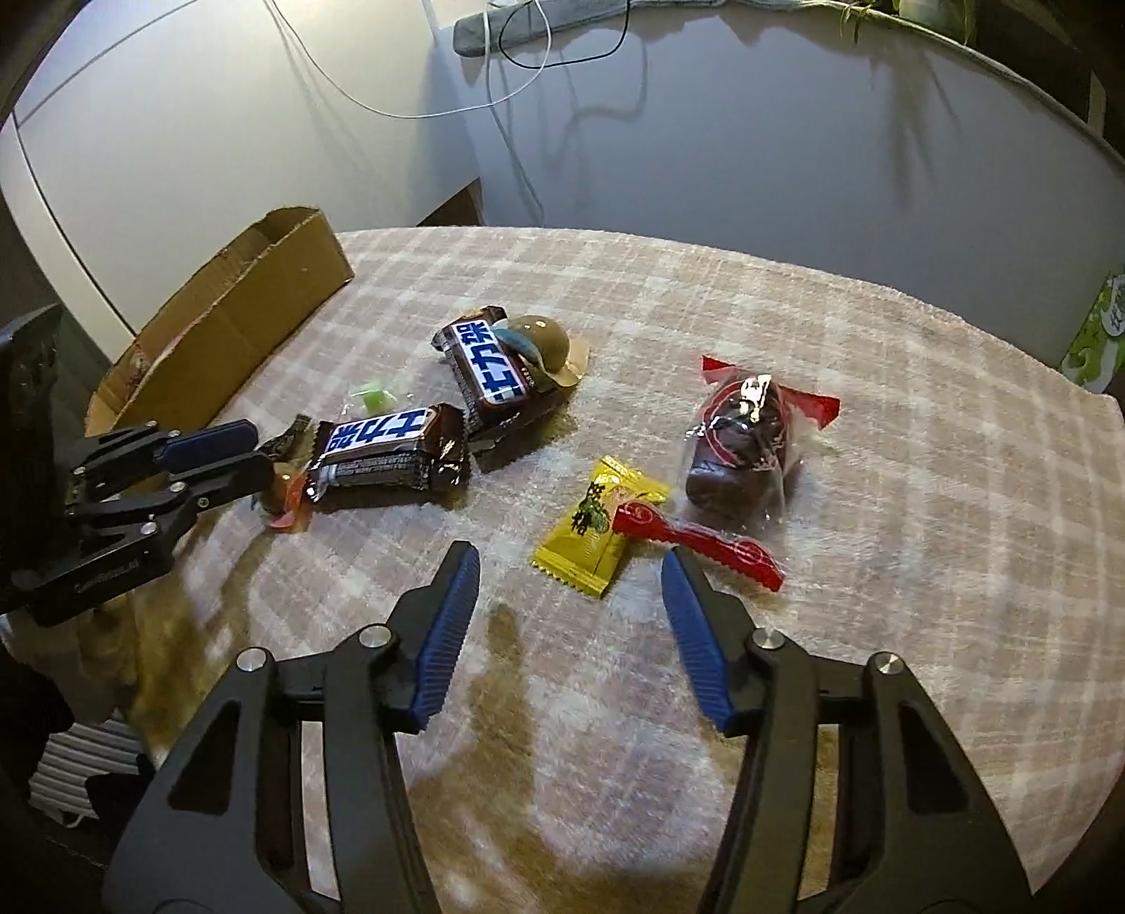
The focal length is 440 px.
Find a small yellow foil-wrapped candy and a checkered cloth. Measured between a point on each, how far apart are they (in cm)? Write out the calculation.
Small yellow foil-wrapped candy: at (583, 550), depth ~ 13.8 cm
Checkered cloth: at (556, 792), depth ~ 9.8 cm
Offset in the image plane ~ 6.8 cm
Depth offset = 13.8 - 9.8 = 4.0 cm
Straight-line distance = sqrt(offset in the image plane**2 + depth offset**2) = sqrt(6.8**2 + 4.0**2) = 7.9 cm
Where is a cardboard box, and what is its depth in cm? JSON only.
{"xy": [244, 303], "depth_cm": 21.9}
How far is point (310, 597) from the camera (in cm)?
14.7
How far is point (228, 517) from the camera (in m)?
0.18
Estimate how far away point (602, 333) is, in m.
0.20
